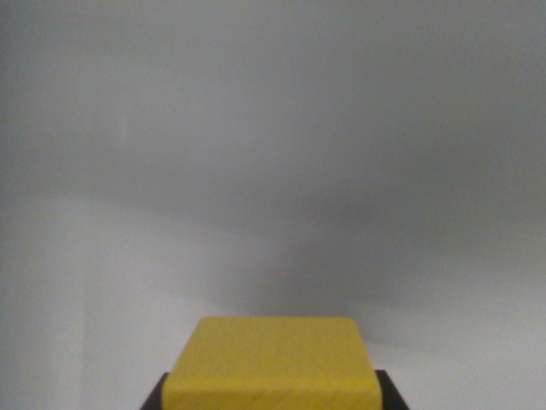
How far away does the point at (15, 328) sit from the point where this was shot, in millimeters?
It's roughly 184 mm from the lens.
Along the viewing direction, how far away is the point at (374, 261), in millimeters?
Somewhere near 179 mm.
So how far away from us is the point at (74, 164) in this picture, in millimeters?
181 mm or so.
